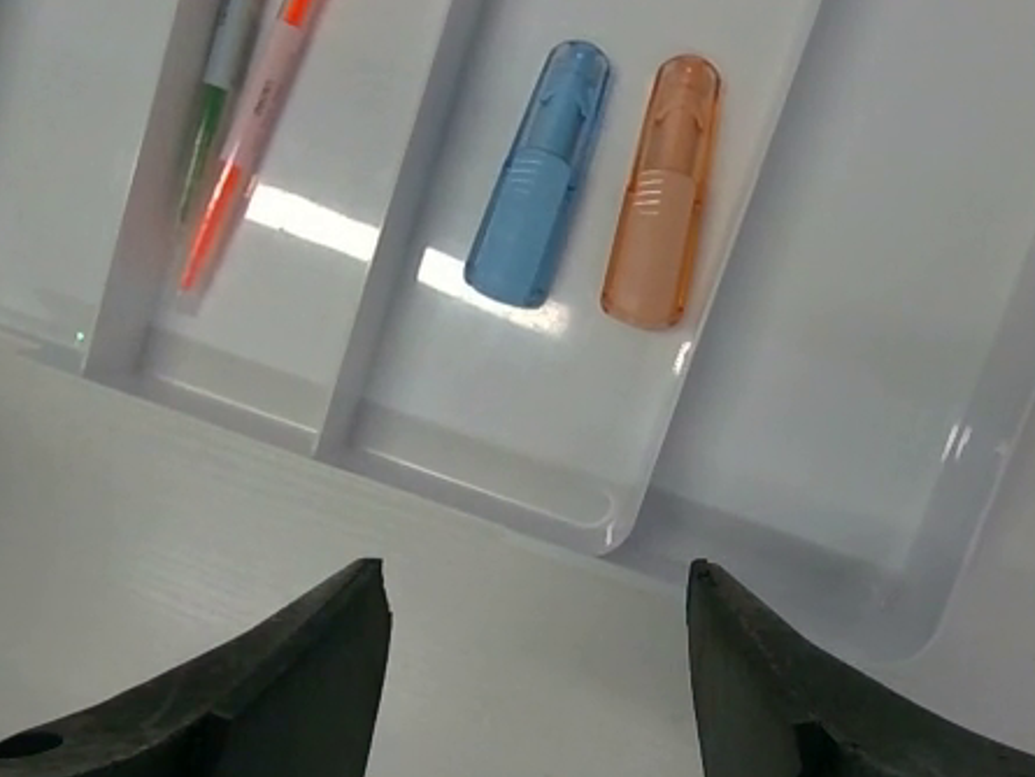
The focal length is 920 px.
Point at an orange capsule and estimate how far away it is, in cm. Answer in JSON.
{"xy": [654, 250], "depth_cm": 29.0}
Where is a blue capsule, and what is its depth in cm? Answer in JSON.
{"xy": [526, 226], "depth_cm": 29.0}
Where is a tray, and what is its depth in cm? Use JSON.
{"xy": [933, 170], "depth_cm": 29.4}
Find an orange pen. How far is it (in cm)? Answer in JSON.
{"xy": [277, 63], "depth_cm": 29.4}
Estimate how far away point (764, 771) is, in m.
0.090
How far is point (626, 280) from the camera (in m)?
0.292
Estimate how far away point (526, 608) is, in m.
0.326
